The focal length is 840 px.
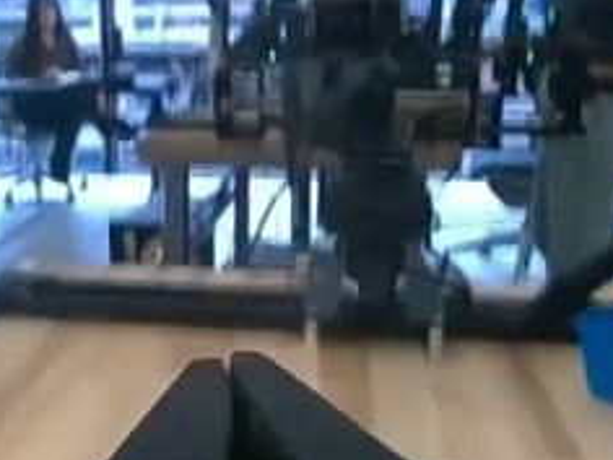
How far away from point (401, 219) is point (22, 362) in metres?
0.35

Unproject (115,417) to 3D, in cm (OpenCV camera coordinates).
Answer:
(-14.0, 13.7, 60.2)

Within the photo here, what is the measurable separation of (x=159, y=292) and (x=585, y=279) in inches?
15.30

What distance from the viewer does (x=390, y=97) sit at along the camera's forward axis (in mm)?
565

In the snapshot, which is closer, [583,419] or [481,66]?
[481,66]

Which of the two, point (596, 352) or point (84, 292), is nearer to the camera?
point (596, 352)

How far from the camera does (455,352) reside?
0.75m

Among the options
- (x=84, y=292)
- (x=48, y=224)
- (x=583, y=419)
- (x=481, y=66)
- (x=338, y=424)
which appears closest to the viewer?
(x=338, y=424)

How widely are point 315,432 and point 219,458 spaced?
0.01 meters

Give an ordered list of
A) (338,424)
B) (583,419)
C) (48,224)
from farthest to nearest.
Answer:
1. (48,224)
2. (583,419)
3. (338,424)

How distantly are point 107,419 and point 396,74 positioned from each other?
1.029 ft

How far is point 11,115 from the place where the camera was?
14.792 feet

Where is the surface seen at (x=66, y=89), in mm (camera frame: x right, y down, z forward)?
(-1290, -754, 4381)

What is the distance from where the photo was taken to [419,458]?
0.57 metres

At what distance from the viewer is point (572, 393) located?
2.222ft

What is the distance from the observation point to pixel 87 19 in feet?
15.53

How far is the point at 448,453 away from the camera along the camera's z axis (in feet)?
1.89

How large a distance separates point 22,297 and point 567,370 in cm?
49.8

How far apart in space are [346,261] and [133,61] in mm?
4194

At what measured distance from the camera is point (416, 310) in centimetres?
77.2

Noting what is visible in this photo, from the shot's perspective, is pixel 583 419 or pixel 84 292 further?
pixel 84 292

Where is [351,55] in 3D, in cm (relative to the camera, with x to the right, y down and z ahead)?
(2.8, -11.8, 58.9)

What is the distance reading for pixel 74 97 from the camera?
174.36 inches
